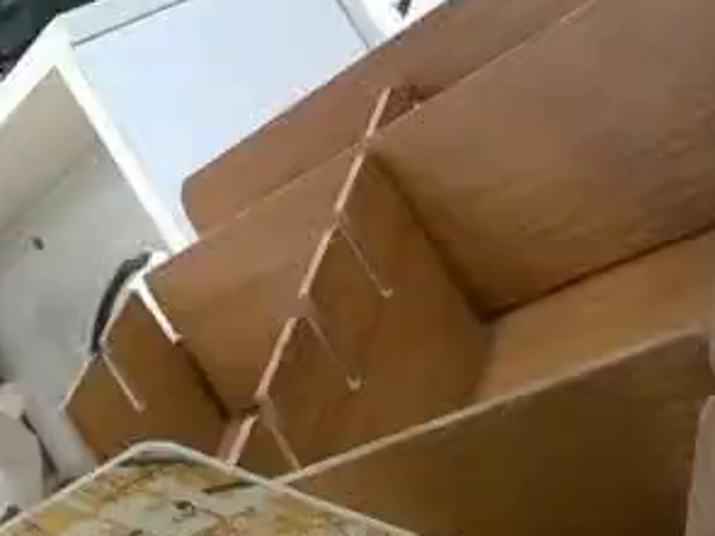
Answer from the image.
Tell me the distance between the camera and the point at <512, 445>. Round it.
About 15 centimeters.
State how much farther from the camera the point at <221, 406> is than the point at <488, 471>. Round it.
Looks like 16 centimeters.
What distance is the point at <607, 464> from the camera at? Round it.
That's 14 centimeters.
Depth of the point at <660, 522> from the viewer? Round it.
Roughly 15 centimeters from the viewpoint.
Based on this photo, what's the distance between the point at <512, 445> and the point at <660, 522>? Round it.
Somewhere around 2 centimeters.
